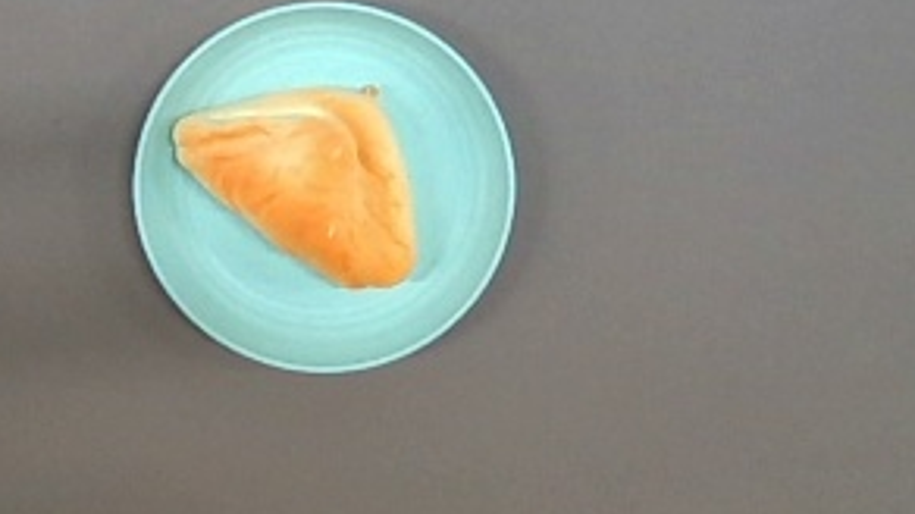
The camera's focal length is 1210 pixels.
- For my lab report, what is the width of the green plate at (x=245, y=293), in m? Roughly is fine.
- approx. 0.20 meters
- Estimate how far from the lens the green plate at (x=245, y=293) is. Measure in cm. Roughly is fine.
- approx. 66 centimeters
